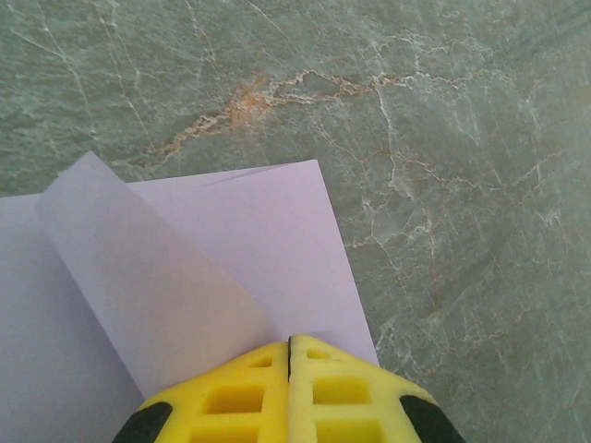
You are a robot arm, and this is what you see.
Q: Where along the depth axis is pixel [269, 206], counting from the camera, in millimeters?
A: 104 millimeters or so.
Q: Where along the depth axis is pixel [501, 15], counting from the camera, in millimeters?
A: 231 millimeters or so.
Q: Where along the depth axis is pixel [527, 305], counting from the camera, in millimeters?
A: 181 millimeters or so.
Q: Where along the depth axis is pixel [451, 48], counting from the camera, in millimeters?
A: 184 millimeters or so.
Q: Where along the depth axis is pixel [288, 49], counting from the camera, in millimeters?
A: 120 millimeters or so.
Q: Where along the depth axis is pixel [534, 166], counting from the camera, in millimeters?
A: 217 millimeters or so.
